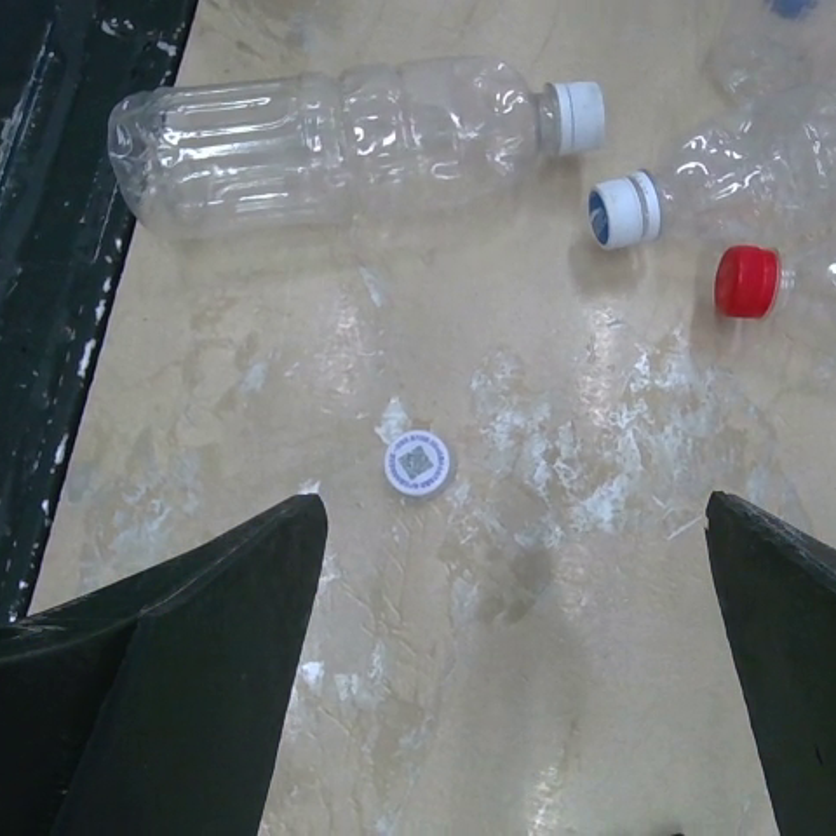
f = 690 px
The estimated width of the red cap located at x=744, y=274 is 1.1 in.
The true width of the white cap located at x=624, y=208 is 1.2 in.
